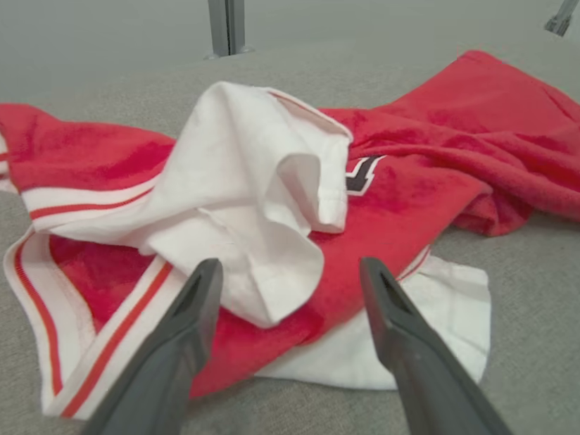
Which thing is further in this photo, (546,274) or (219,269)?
(546,274)

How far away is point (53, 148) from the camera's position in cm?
14.6

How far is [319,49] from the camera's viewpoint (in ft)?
1.240

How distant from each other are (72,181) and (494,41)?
1.693 ft

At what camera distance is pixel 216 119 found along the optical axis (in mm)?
125

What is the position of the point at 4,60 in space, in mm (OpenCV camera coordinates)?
(-397, -219, 487)

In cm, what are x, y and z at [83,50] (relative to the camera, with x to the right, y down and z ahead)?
(-30.7, -24.9, 52.9)

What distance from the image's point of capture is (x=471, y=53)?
0.314 metres

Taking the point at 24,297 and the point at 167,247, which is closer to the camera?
the point at 167,247

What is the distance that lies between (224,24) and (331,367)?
62.8 cm

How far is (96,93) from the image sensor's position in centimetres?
29.6

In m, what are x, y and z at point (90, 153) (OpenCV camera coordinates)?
(-0.086, -0.027, 0.151)

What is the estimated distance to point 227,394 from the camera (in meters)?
0.138

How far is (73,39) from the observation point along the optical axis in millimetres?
514

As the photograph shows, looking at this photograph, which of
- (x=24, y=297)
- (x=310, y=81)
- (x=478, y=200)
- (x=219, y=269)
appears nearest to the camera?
(x=219, y=269)

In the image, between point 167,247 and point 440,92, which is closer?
point 167,247

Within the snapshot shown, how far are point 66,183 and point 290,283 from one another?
0.098 m

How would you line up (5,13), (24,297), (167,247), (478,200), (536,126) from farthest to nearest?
(5,13)
(536,126)
(478,200)
(24,297)
(167,247)

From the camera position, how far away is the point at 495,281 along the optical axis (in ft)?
0.602

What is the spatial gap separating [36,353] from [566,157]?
0.312 meters

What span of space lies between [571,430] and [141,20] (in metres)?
0.667

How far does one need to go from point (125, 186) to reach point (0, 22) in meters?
0.501

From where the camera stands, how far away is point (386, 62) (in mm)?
360
